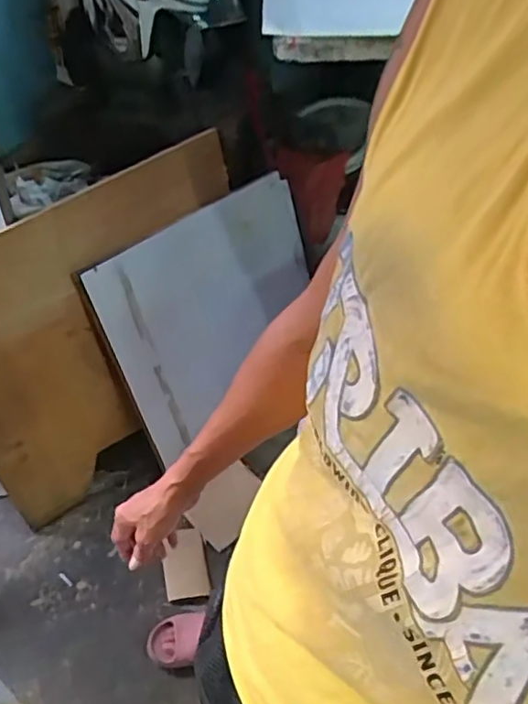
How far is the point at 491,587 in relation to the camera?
225 millimetres

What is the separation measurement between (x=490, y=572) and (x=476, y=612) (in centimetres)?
1.9

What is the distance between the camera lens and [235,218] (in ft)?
4.863

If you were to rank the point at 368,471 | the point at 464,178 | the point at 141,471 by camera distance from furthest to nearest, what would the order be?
the point at 141,471 → the point at 368,471 → the point at 464,178

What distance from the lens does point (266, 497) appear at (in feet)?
1.399

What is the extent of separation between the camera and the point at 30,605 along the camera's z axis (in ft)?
4.373

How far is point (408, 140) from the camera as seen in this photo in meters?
0.286

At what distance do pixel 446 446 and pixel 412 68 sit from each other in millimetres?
167

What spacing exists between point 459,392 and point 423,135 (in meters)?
0.110

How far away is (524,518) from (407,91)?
0.192 meters

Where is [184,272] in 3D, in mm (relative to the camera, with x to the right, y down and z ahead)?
(-196, -167, 1445)

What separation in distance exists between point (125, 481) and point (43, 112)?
90.7cm

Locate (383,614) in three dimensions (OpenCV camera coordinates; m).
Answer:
(0.057, 0.129, 0.281)

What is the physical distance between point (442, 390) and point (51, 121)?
4.332 ft

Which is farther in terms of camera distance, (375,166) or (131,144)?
(131,144)

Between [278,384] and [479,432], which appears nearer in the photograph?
[479,432]

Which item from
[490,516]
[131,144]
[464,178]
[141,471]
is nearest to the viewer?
[490,516]

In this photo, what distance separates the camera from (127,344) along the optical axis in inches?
55.54

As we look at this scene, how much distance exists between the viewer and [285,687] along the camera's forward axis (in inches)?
14.73

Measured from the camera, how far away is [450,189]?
0.850 feet

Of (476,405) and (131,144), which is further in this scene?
(131,144)

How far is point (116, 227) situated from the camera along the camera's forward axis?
138.0 centimetres

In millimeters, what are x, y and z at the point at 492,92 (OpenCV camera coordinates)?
(81, -91, 258)
